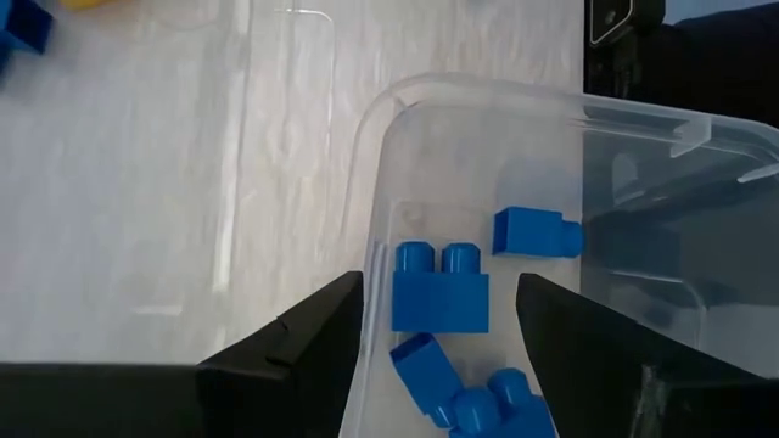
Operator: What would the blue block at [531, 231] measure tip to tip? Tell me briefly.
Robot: 0.06 m or so.
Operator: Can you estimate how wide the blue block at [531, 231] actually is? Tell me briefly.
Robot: I'd estimate 0.03 m.
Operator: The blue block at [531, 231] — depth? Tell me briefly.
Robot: Around 0.26 m.
